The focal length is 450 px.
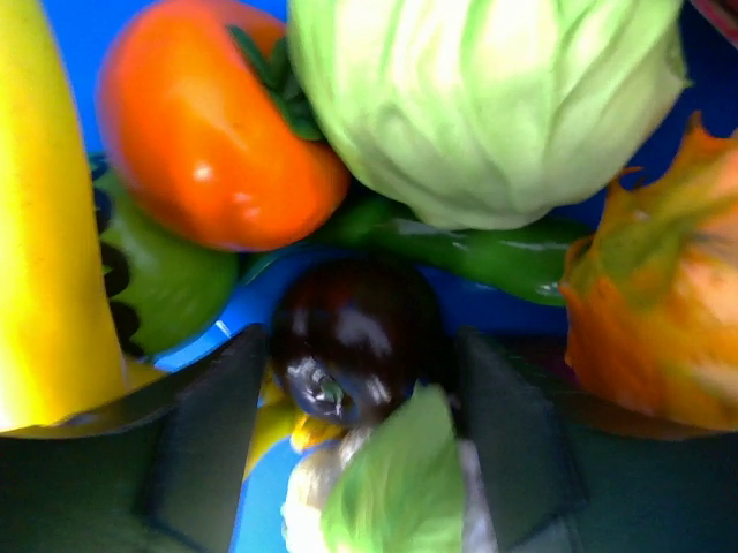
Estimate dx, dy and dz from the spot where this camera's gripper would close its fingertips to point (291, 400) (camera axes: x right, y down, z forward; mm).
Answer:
(-25, 21, 3)

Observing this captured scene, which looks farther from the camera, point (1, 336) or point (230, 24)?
point (230, 24)

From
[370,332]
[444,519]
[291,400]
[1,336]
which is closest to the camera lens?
[1,336]

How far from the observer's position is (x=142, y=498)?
0.063 metres

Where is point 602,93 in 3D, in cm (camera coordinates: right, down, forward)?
(4.4, -3.5, 8.4)

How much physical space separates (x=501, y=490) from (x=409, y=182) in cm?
7.0

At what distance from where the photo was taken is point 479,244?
134mm

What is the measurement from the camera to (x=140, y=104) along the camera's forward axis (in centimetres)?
10.4

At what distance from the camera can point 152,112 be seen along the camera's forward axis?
4.06 inches

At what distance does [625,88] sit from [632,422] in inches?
2.37

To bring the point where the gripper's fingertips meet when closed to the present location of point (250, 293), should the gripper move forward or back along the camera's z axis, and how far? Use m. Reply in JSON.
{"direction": "forward", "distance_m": 0.022}

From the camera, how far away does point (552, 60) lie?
81 mm

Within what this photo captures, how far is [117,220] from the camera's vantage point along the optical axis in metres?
0.116

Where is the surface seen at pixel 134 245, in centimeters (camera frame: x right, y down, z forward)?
(-6.3, -0.9, 11.8)

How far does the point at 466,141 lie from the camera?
87 mm

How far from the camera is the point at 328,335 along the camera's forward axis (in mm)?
129

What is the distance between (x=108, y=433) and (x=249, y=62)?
0.291 ft

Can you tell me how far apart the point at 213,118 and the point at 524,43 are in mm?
67

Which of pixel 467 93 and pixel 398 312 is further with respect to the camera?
pixel 398 312

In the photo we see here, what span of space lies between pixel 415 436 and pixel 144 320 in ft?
0.264

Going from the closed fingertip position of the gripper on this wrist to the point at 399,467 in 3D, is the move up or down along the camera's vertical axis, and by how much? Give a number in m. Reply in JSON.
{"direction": "down", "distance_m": 0.024}

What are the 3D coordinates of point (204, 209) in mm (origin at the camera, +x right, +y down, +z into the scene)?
(-41, -17, 109)

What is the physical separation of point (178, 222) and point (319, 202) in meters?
0.036

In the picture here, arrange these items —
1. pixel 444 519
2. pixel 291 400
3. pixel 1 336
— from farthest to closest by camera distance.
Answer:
1. pixel 291 400
2. pixel 444 519
3. pixel 1 336

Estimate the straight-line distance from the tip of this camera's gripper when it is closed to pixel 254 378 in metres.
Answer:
0.041

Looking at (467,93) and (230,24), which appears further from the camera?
(230,24)

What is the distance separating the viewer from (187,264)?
0.419ft
